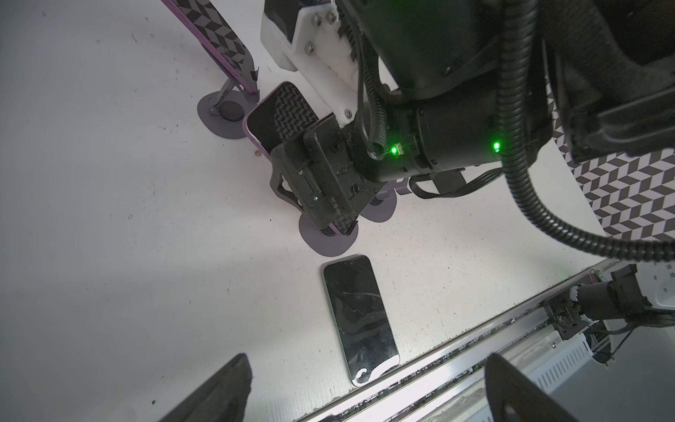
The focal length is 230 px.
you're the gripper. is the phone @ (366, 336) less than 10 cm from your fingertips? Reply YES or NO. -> NO
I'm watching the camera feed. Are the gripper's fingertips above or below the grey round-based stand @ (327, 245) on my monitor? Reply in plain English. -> In the image, the gripper's fingertips are below the grey round-based stand @ (327, 245).
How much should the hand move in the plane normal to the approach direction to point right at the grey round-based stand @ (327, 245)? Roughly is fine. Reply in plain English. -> Aligning the claw with the grey round-based stand @ (327, 245) in the tool frame takes 4 cm to the left and 9 cm down.
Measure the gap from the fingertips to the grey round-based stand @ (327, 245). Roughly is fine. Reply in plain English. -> About 25 cm from the grey round-based stand @ (327, 245).
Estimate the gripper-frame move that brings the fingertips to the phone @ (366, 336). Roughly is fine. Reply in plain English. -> The hand-frame displacement from the fingertips to the phone @ (366, 336) is 1 cm to the right, 17 cm down and 15 cm forward.
